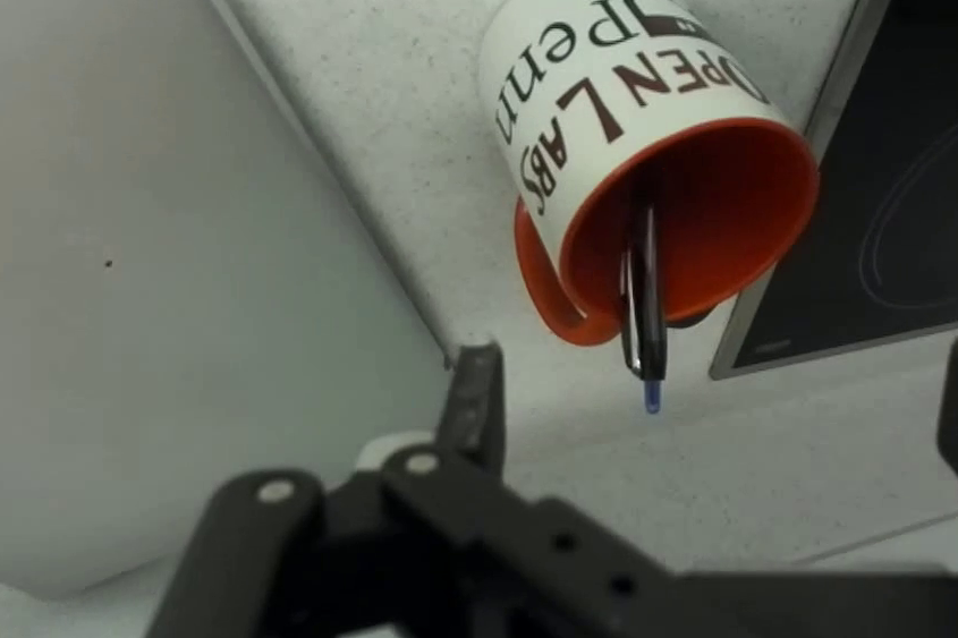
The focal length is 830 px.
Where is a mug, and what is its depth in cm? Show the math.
Pixel: (612, 79)
Edge pixels: (510, 170), (775, 107)
Size in the image = √((775 − 510)² + (170 − 107)²) = 272 px
Physical size ≈ 8.3 cm
Depth = focal length × physical size ÷ size in the image = 830 × 8.3 ÷ 272 = 25.3 cm
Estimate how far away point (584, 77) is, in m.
0.244
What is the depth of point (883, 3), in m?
0.333
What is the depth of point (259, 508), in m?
0.104
